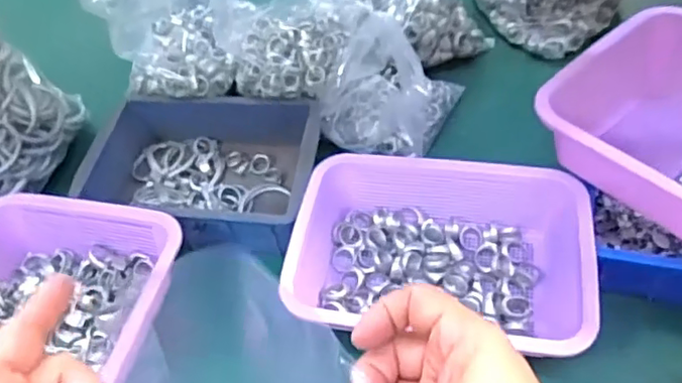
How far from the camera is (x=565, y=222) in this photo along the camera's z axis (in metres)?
0.57

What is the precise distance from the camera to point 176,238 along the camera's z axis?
0.57 metres

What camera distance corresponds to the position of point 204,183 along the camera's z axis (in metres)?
0.70

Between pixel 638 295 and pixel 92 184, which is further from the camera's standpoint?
pixel 92 184

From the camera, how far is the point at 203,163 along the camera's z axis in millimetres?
713

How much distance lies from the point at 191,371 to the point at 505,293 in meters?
0.30

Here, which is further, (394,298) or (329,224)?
(329,224)

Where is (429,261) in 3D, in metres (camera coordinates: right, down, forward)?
(0.087, 0.069, 0.608)

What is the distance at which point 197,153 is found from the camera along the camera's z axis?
72.5 cm

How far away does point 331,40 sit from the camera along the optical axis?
697mm

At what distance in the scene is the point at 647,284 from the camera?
55.4 cm

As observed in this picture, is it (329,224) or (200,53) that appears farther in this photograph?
(200,53)

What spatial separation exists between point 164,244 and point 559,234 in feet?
1.22

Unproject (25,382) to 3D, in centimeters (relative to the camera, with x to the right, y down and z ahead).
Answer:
(-13.3, 8.1, 26.1)

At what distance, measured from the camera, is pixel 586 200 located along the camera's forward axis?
561mm

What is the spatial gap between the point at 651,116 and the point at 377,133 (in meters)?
0.28

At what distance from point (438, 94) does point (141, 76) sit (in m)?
0.36

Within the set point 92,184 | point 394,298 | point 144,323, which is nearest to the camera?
point 394,298

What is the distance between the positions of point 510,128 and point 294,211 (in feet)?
1.02

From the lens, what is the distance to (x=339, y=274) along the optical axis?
613mm

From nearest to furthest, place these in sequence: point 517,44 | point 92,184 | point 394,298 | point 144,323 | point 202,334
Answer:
1. point 394,298
2. point 144,323
3. point 202,334
4. point 92,184
5. point 517,44

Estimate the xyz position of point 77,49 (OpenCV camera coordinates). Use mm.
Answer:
(-430, -231, 1003)

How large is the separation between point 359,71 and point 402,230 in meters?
0.20
